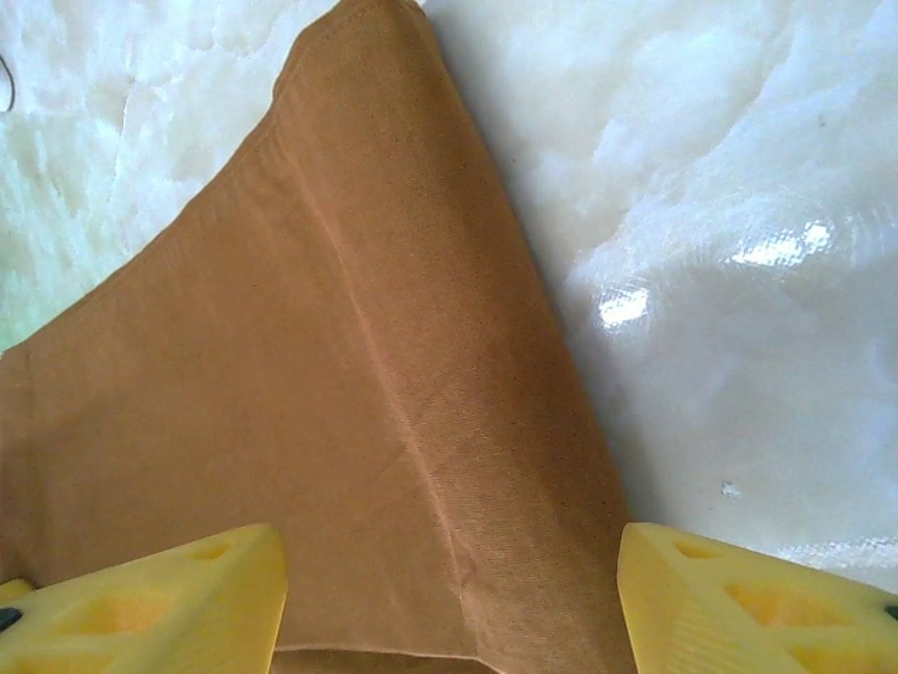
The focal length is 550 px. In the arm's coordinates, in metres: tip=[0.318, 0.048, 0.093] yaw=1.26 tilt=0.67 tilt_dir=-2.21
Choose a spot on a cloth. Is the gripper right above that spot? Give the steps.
Cloth: at (329, 358)
Spot straight below the gripper: (623, 409)
Error right in the image ≈ -0.110 m
Error up in the image ≈ -0.001 m
Image right, in the arm's axes = (cos(yaw), sin(yaw)) = (cos(1.26), sin(1.26)) = (0.306, 0.952)
Image up, in the arm's axes = (-sin(yaw), cos(yaw)) = (-0.952, 0.306)
Move = error right × image right + error up × image up = -0.110 × (0.306, 0.952) + (-0.001) × (-0.952, 0.306) = (-0.033, -0.105) m
Goal = tip + move = (0.318, 0.048) + (-0.033, -0.105) = (0.285, -0.057) m
Distance to move = √((-0.033)² + (-0.105)²) = 0.110 m
Lined up (within 0.02 m)? 0.110 ≥ 0.02, so no
